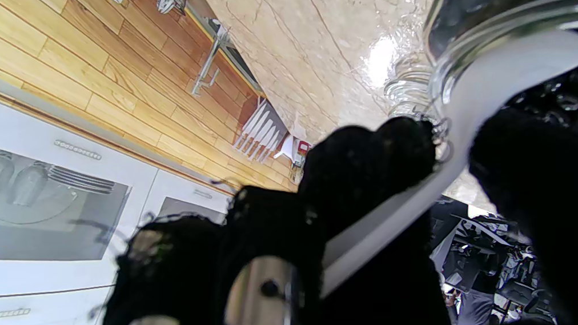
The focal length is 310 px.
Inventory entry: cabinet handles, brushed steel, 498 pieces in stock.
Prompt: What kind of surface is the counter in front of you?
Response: A shiny beige, marble-like countertop

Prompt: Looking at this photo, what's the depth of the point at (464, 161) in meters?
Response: approx. 0.083 m

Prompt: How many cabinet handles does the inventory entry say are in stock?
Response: The entry lists 498 pieces in stock.

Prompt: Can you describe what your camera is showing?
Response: Black gripper fingers, dark and blurry up close, are in front of a shiny beige counter, with wood-look panelling and white cabinets on the left and clear glassware near the top right.

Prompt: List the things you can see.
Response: Black gripper fingers, beige counter, clear glassware, wood-look panelling, white cabinets, white slatted rack

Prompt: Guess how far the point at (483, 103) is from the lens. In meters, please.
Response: approx. 0.088 m

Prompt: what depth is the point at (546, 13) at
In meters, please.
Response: approx. 0.082 m

